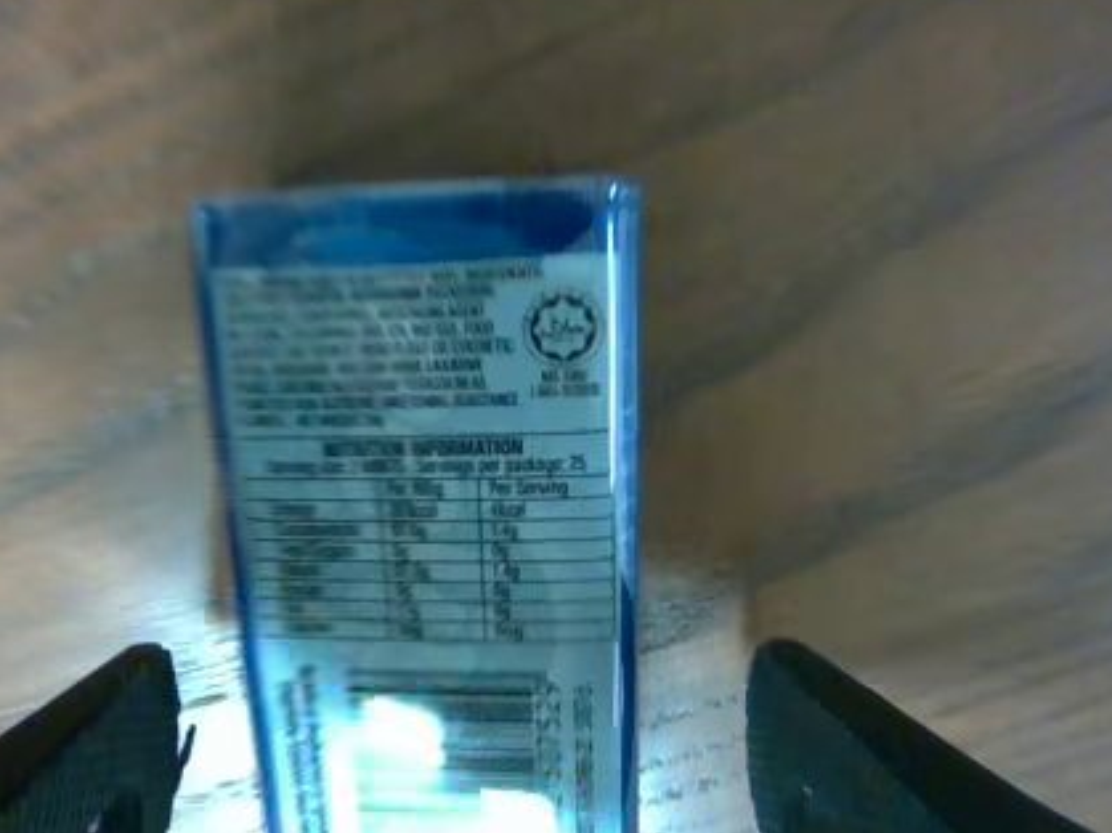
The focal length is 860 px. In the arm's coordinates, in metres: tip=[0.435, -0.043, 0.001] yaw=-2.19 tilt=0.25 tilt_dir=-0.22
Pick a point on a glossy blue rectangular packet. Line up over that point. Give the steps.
Glossy blue rectangular packet: pixel (417, 505)
Going straight down, the gripper lands at: (449, 709)
Gap right in the picture ≈ -0.001 m
Gap up in the picture ≈ 0.029 m
Picture right, in the arm's axes = (cos(yaw), sin(yaw)) = (cos(-2.19), sin(-2.19)) = (-0.580, -0.814)
Picture up, in the arm's axes = (-sin(yaw), cos(yaw)) = (0.814, -0.580)
Move = gap right × picture right + gap up × picture up = -0.001 × (-0.580, -0.814) + 0.029 × (0.814, -0.580) = (0.024, -0.016) m
New position = tip + move = (0.435, -0.043) + (0.024, -0.016) = (0.459, -0.059) m
Length of the move = √(0.024² + (-0.016)²) = 0.029 m
Lined up before the move (within 0.02 m)? 0.029 ≥ 0.02, so no
